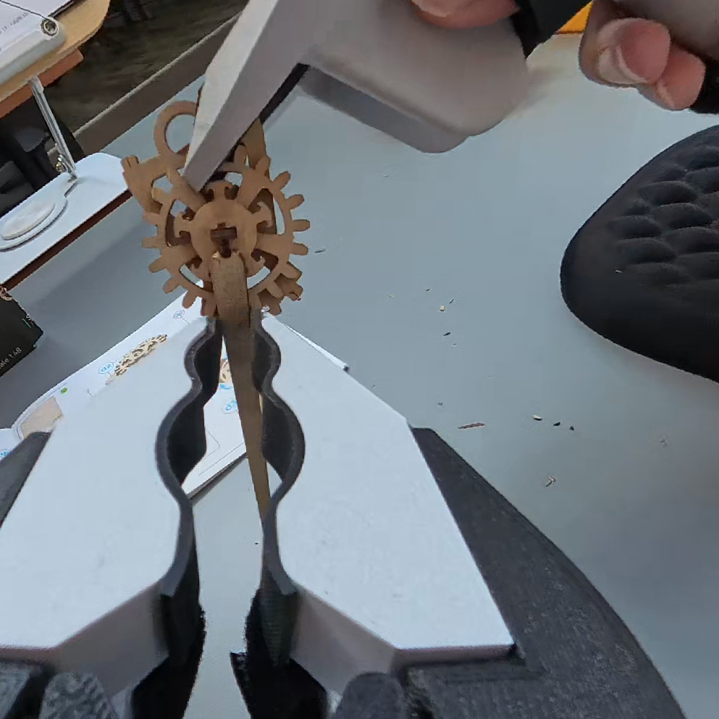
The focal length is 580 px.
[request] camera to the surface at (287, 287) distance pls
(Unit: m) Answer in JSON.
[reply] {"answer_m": 0.154}
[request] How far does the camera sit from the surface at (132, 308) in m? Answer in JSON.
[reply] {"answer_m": 0.361}
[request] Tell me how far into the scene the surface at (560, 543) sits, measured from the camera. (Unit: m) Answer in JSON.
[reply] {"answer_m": 0.190}
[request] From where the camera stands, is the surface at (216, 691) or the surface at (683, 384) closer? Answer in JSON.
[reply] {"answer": "surface at (216, 691)"}
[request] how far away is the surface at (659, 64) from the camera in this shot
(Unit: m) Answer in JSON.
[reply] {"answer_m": 0.148}
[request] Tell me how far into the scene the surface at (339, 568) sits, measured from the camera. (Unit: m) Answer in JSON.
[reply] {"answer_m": 0.073}
